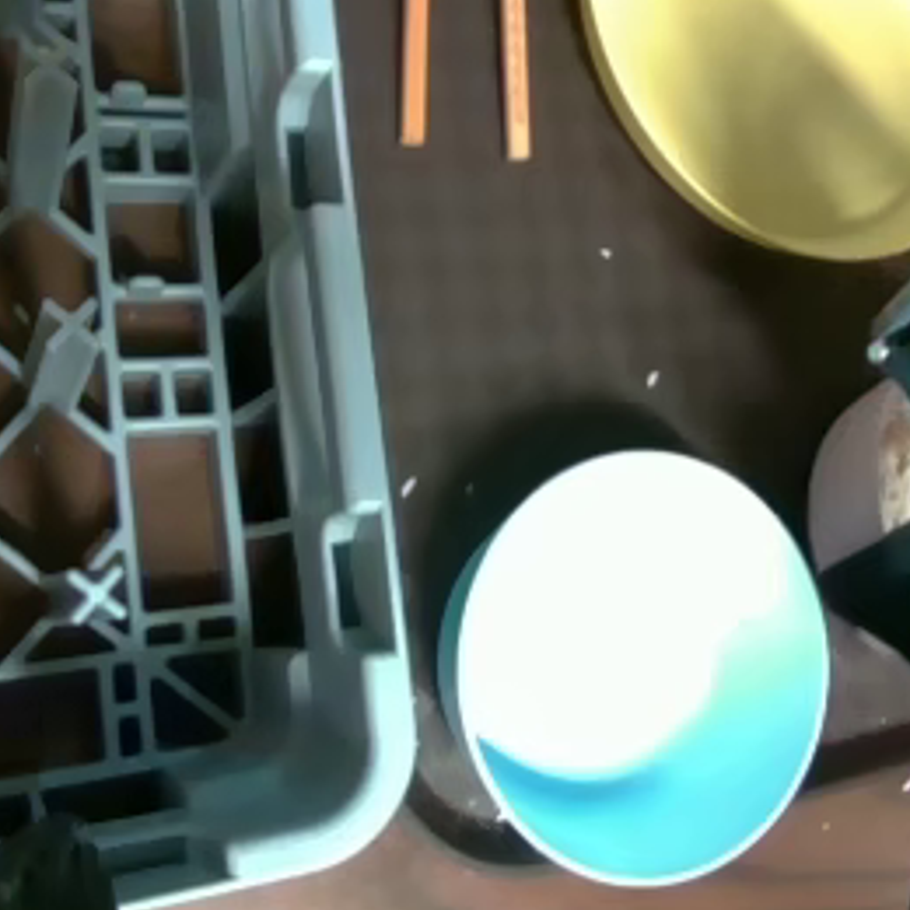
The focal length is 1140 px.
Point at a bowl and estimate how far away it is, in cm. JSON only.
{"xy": [638, 628], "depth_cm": 36.2}
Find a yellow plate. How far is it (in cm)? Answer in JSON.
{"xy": [792, 50], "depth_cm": 42.1}
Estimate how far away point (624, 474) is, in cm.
32.5
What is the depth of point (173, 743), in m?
0.29
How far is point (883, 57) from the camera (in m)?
0.44
